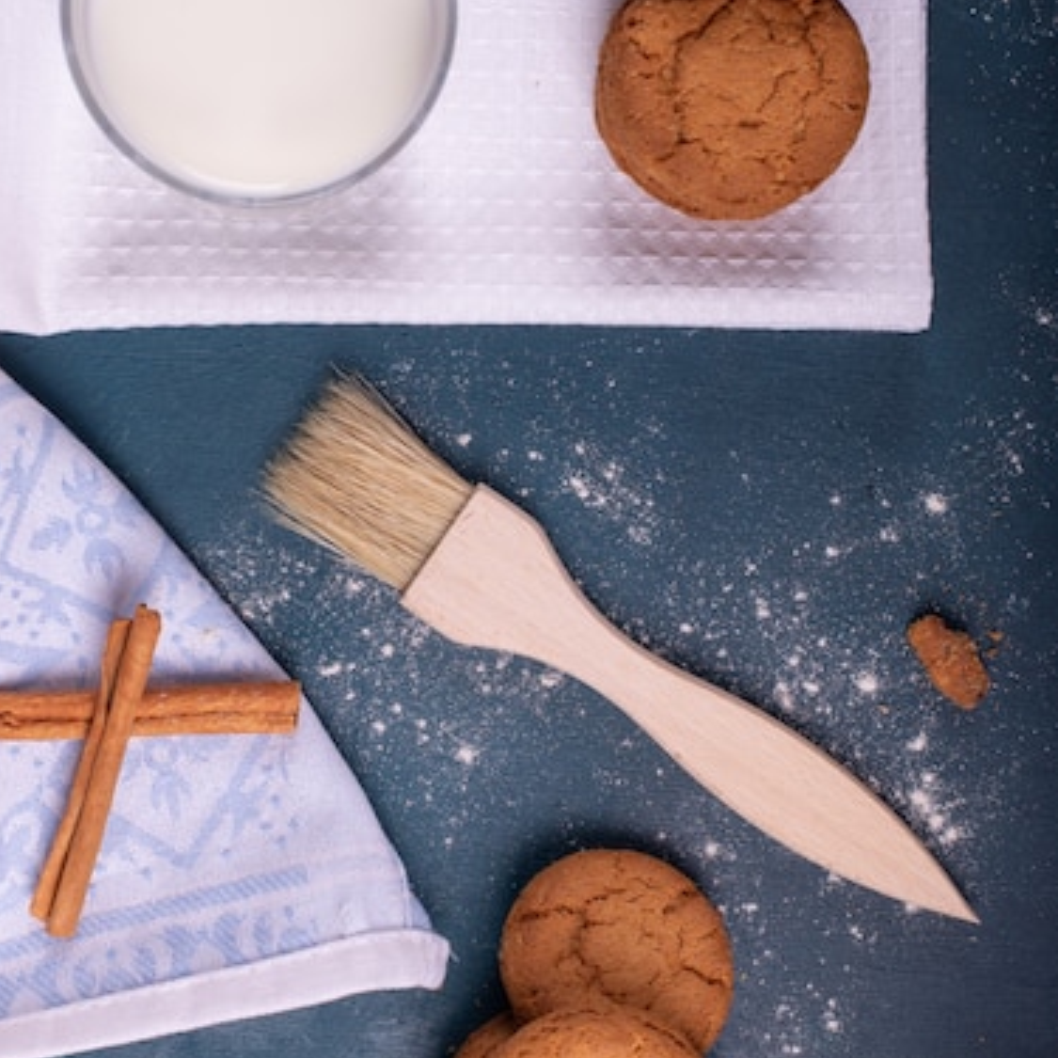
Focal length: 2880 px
Query: Sanity check: how long is the cinnamon stick near 105,771 really, in centimetres?
Result: Roughly 7.8 cm at its longest.
Query: Quick one: depth of the cinnamon stick near 105,771, in centimetres?
Result: Roughly 66.5 cm from the viewpoint.
Query: The wooden pastry brush — real length, in centimetres?
Result: About 19.8 cm.
